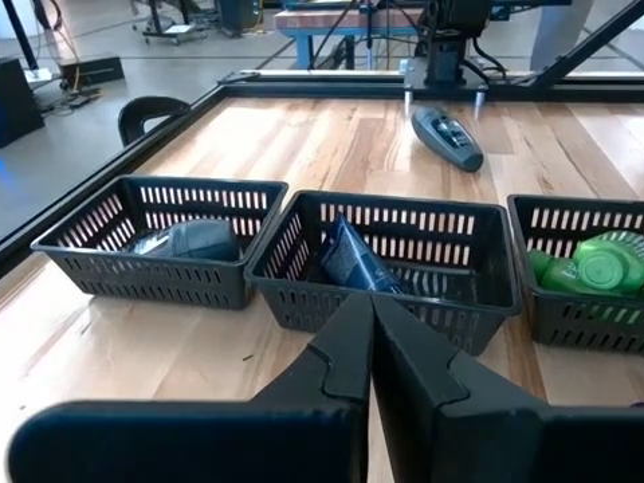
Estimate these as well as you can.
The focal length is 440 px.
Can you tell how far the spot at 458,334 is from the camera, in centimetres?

Maybe 24.9 cm.

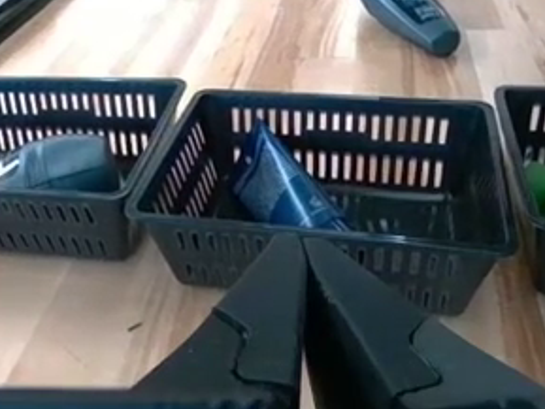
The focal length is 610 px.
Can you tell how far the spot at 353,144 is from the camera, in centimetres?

Maybe 33.5 cm.

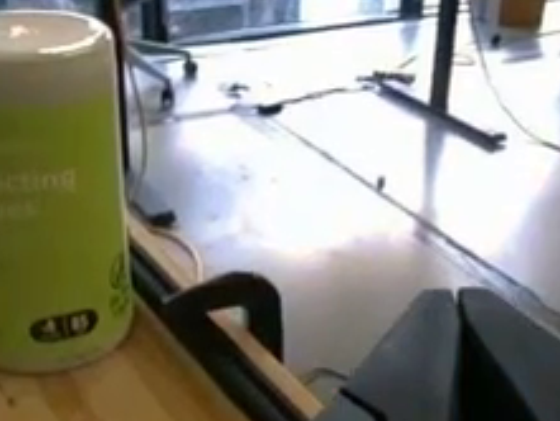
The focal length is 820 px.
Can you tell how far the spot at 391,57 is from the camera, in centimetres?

Maybe 395.8 cm.

